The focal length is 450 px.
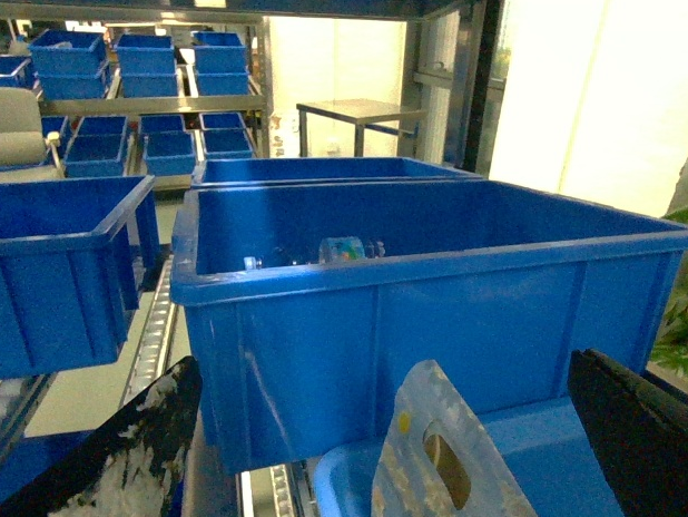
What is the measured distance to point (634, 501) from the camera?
0.081 metres

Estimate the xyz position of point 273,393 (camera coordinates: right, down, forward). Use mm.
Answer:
(-51, 98, 325)

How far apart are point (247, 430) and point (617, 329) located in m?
0.349

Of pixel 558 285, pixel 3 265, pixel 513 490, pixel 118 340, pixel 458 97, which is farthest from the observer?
pixel 458 97

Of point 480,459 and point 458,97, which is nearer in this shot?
point 480,459

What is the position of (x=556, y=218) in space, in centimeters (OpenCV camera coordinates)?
(27.3, -5.1, 57.4)

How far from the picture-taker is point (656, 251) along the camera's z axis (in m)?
0.393

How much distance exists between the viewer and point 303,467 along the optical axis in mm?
364

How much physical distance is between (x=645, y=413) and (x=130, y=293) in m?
0.653

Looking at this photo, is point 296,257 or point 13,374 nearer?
point 13,374

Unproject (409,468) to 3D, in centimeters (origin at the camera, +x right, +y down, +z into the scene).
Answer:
(3.4, 11.0, 23.2)

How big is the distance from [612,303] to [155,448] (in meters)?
0.430

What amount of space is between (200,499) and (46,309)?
31.7 cm

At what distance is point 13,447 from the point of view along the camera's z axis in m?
0.507

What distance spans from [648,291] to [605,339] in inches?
2.39

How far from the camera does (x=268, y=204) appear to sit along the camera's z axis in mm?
620

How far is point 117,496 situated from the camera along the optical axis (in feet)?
0.225

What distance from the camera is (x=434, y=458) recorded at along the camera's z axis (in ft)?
0.703

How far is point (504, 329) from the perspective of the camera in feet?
1.216

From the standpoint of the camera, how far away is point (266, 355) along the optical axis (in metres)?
0.312

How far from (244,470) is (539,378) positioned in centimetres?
26.9

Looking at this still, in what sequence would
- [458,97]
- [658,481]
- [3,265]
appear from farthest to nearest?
[458,97], [3,265], [658,481]
